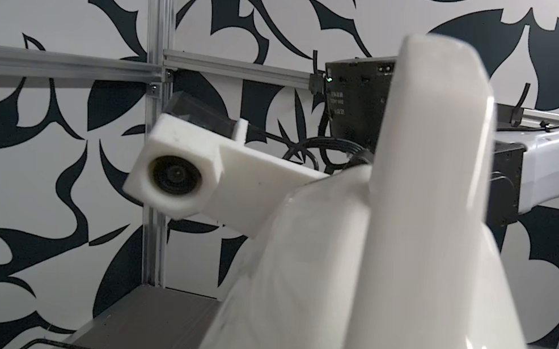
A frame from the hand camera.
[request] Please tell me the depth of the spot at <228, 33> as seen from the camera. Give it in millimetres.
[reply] 782 millimetres
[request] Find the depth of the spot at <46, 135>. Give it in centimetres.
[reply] 65.2 centimetres
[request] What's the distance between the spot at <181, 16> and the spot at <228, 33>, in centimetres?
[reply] 9.9 centimetres
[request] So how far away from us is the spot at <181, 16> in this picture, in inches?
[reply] 31.7 inches
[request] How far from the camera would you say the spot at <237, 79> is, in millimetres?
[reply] 800 millimetres
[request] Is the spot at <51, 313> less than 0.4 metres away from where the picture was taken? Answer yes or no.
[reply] no
